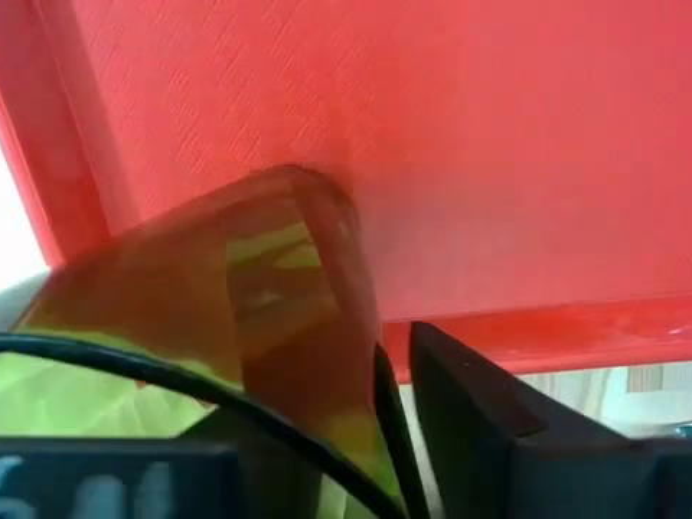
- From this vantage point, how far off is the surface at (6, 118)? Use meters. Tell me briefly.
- 0.181 meters.
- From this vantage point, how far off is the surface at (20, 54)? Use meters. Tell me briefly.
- 0.183 meters.
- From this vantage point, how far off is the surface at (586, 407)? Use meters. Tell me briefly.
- 0.238 meters.
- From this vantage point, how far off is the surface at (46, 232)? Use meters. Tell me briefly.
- 0.190 meters.
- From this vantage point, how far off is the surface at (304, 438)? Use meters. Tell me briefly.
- 0.063 meters.
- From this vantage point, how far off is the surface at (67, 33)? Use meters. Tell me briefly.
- 0.184 meters.
